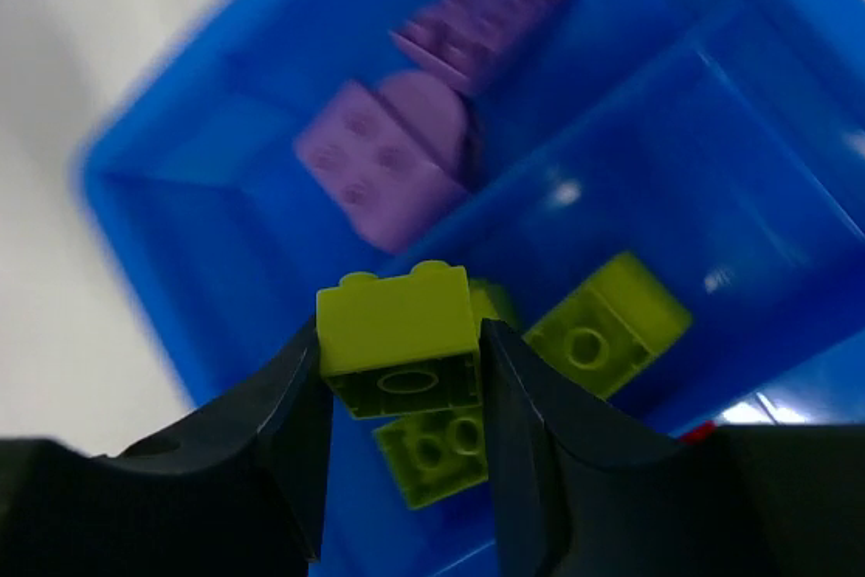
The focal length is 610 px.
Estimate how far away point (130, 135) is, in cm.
20.5
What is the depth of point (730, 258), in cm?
20.3
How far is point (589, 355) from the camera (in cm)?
20.1
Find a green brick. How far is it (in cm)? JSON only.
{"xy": [619, 320], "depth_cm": 19.7}
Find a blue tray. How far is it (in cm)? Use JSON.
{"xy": [703, 124], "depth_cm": 20.7}
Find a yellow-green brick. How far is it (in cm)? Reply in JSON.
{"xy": [396, 335], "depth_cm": 12.0}
